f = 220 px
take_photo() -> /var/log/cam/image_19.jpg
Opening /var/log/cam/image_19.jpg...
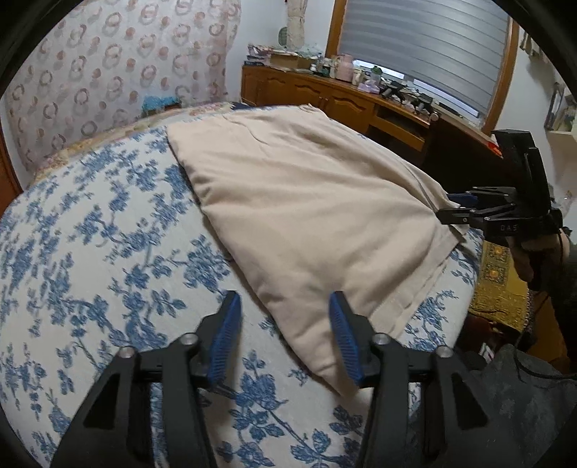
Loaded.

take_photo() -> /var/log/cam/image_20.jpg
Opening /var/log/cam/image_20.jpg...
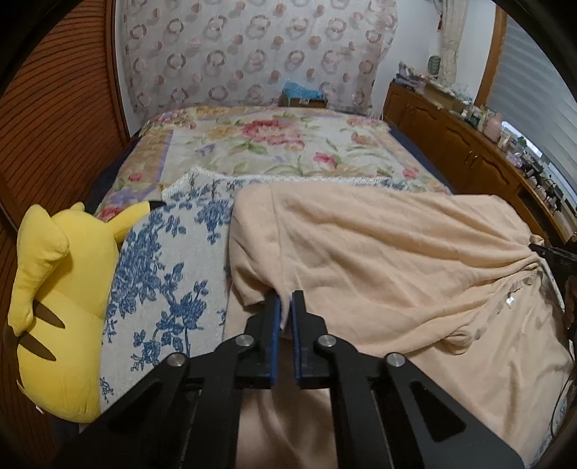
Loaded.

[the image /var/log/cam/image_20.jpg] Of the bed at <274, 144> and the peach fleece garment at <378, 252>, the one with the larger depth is the bed.
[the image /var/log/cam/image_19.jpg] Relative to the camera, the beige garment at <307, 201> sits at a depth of 16.8 cm.
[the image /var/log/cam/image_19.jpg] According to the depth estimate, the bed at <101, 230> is 14.7 cm from the camera.
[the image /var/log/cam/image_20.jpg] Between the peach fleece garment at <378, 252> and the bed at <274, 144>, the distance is 76.2 cm.
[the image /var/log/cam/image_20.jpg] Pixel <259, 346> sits 7.7 cm from the camera.
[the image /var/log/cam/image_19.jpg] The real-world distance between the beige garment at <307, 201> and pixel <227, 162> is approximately 9.2 cm.
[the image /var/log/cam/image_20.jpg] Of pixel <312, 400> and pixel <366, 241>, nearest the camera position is pixel <312, 400>.
